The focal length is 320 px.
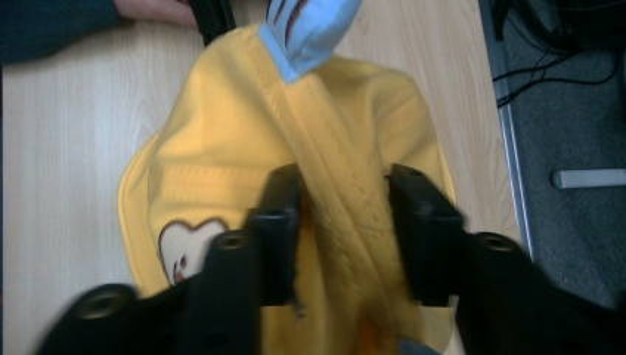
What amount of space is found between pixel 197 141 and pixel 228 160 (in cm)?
1.4

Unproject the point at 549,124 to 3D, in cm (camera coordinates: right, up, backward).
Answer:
(98.2, 21.5, -131.7)

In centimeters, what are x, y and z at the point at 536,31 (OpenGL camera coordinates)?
(94.4, 61.1, -134.1)

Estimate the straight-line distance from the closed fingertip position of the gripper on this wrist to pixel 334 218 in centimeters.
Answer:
2.6

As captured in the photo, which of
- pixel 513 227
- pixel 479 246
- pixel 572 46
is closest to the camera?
pixel 479 246

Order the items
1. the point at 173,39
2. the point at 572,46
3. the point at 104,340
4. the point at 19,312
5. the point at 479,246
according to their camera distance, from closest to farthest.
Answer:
the point at 104,340
the point at 479,246
the point at 19,312
the point at 173,39
the point at 572,46

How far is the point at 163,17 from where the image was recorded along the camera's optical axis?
331mm

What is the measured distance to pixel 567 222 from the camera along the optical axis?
4.167ft

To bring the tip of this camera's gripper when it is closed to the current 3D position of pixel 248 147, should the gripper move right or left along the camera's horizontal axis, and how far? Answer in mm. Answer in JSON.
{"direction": "left", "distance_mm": 32}

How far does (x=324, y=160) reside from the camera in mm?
87

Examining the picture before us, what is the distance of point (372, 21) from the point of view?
0.434 m

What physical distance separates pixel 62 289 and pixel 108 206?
8.7 cm

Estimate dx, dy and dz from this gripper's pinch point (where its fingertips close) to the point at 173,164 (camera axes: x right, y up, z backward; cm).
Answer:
(-5.9, 1.1, -0.2)

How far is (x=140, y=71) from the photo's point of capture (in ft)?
1.156

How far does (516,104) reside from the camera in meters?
1.287

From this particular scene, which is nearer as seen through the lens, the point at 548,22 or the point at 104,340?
the point at 104,340

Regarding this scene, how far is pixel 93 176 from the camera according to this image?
32.8cm

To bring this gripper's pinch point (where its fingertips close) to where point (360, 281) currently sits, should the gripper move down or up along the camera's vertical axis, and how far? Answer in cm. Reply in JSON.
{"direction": "down", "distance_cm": 2.2}

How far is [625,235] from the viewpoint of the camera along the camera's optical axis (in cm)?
133.3

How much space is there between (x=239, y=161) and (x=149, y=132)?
11.04 inches

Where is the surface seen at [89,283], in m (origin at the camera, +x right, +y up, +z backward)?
(-0.220, -0.105, -0.315)

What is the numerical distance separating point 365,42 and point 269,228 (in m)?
0.409

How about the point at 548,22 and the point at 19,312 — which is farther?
the point at 548,22

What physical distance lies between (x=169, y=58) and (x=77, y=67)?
92 millimetres

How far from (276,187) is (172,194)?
1.81 inches

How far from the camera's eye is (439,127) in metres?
0.438

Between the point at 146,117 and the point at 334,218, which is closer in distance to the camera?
the point at 334,218
